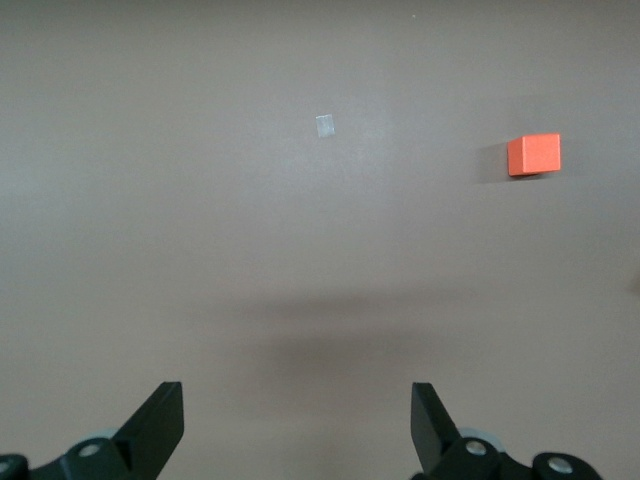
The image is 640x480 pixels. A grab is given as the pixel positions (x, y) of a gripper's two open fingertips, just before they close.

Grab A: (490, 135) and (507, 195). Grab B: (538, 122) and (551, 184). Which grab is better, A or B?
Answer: B

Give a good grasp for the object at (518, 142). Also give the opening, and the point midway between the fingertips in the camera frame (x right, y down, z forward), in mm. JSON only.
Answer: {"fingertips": [[507, 134], [553, 175]], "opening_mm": 89, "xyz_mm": [294, -127, 545]}

